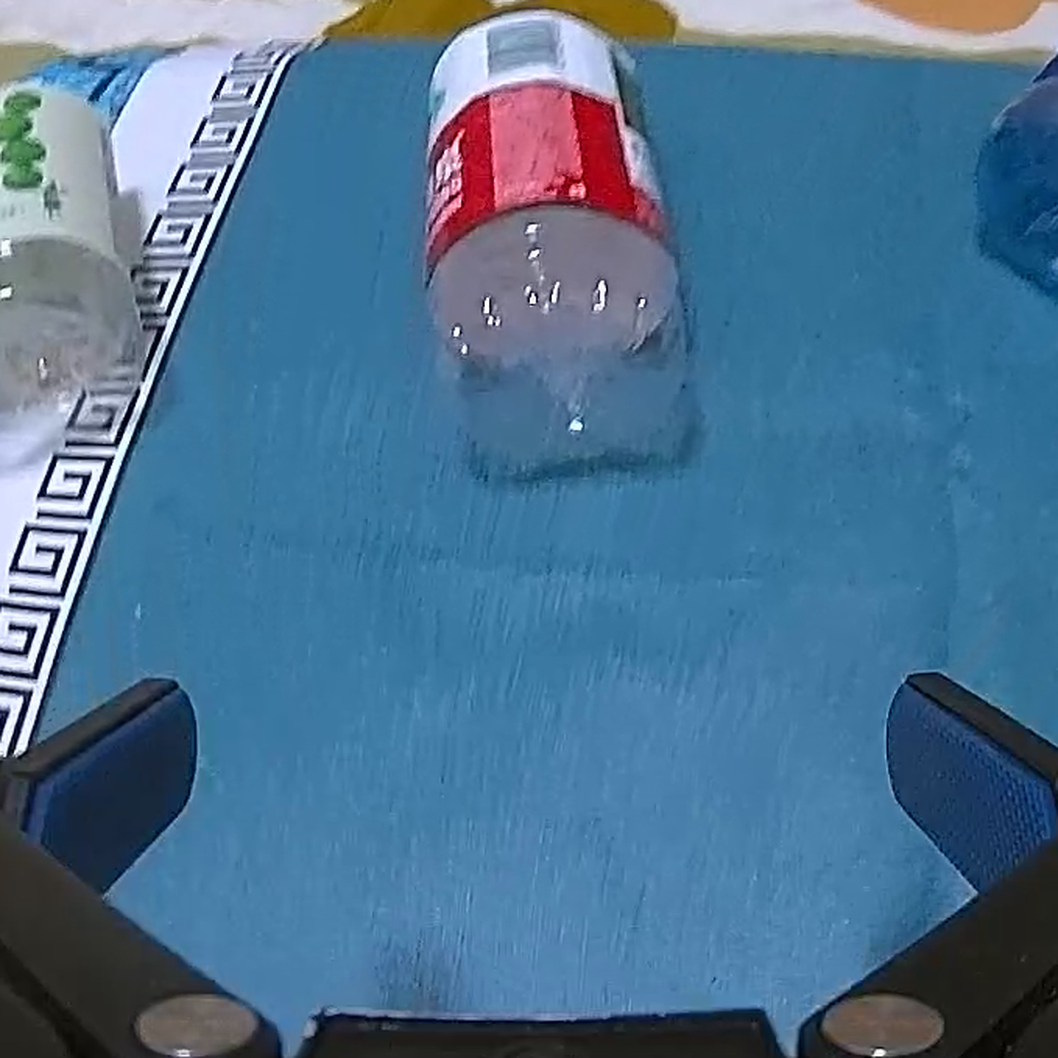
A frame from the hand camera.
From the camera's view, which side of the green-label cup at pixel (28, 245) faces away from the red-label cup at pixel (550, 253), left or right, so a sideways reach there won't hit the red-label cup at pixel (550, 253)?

Left

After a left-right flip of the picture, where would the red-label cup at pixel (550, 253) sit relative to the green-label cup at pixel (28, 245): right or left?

Left

